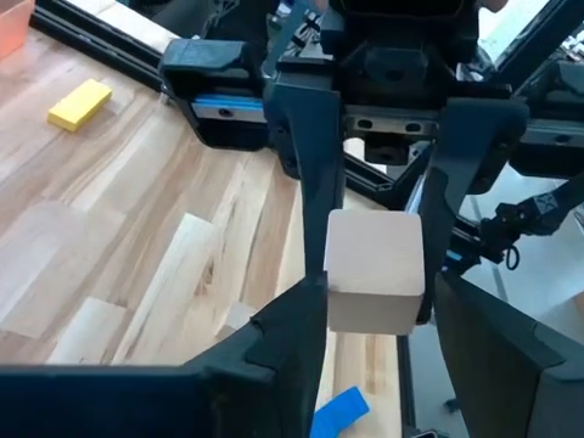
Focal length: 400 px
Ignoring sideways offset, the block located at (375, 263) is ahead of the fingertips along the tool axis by 11 millimeters.
